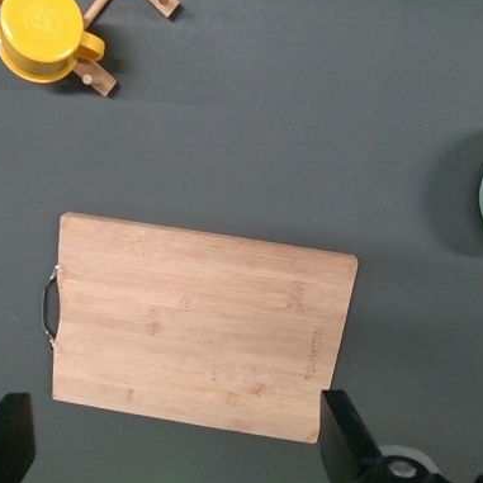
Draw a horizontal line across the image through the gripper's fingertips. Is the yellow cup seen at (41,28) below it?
No.
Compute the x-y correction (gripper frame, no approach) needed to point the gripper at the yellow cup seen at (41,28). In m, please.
Left: 0.129 m / up: 0.213 m.
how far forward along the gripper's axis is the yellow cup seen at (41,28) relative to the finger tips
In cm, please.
Approx. 25.9 cm.
